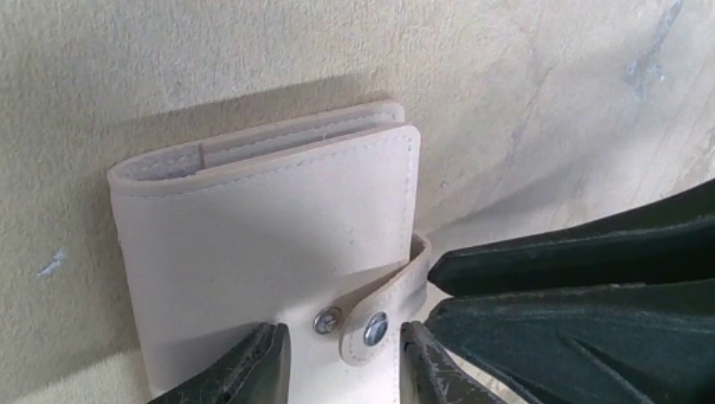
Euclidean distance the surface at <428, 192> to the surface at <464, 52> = 4.4 cm
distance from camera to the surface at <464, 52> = 17.7 cm
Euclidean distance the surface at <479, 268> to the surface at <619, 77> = 11.9 cm
